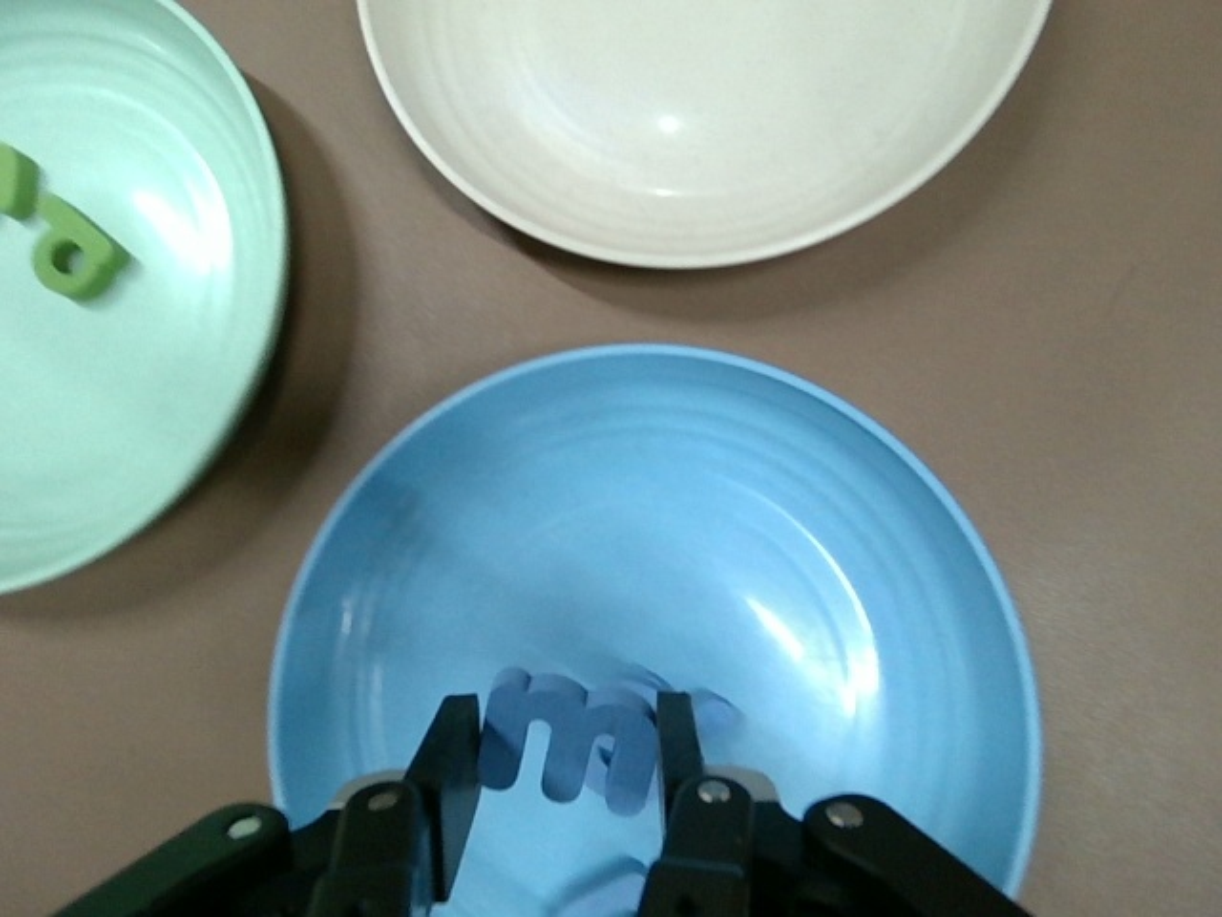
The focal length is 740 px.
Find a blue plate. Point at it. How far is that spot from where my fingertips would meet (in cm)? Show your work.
Where the fingertips would meet: at (566, 730), depth ≈ 16.4 cm
Blue plate: at (608, 514), depth ≈ 21.7 cm
Ahead = object depth − fingertip depth = 21.7 − 16.4 = 5.3 cm
Right of the fingertips ≈ 0.9 cm
Down from the fingertips ≈ -4.4 cm
Total distance = √(ahead² + right² + down²) = √(5.3² + 0.9² + (-4.4)²) = 6.9 cm
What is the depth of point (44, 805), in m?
0.228
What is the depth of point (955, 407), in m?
0.214
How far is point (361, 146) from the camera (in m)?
0.240
